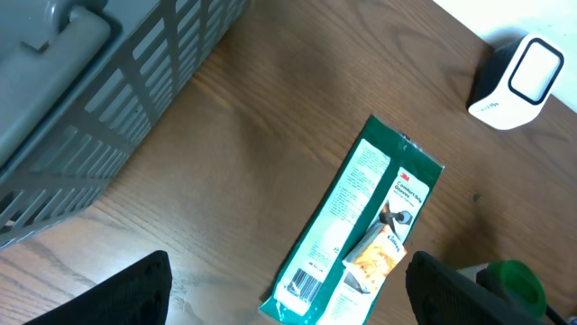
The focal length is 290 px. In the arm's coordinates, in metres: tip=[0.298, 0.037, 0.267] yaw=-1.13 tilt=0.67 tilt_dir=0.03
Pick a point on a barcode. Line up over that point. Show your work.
Barcode: at (303, 287)
Going straight down, the gripper lands at: (221, 222)
Offset right in the image ≈ 0.101 m
Offset up in the image ≈ -0.079 m
Image right, in the arm's axes = (cos(yaw), sin(yaw)) = (cos(-1.13), sin(-1.13)) = (0.427, -0.904)
Image up, in the arm's axes = (-sin(yaw), cos(yaw)) = (0.904, 0.427)
Move = offset right × image right + offset up × image up = 0.101 × (0.427, -0.904) + (-0.079) × (0.904, 0.427) = (-0.028, -0.125) m
New position = tip + move = (0.298, 0.037) + (-0.028, -0.125) = (0.270, -0.088) m
Length of the move = √((-0.028)² + (-0.125)²) = 0.128 m
Lined up already (within 0.02 m)? 0.128 ≥ 0.02, so no
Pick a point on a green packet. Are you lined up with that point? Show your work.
Green packet: at (388, 175)
Going straight down, the gripper lands at: (221, 222)
Offset right in the image ≈ 0.227 m
Offset up in the image ≈ 0.064 m
Image right, in the arm's axes = (cos(yaw), sin(yaw)) = (cos(-1.13), sin(-1.13)) = (0.427, -0.904)
Image up, in the arm's axes = (-sin(yaw), cos(yaw)) = (0.904, 0.427)
Move = offset right × image right + offset up × image up = 0.227 × (0.427, -0.904) + 0.064 × (0.904, 0.427) = (0.155, -0.178) m
New position = tip + move = (0.298, 0.037) + (0.155, -0.178) = (0.453, -0.141) m
Length of the move = √(0.155² + (-0.178)²) = 0.236 m
Lined up (within 0.02 m)? 0.236 ≥ 0.02, so no
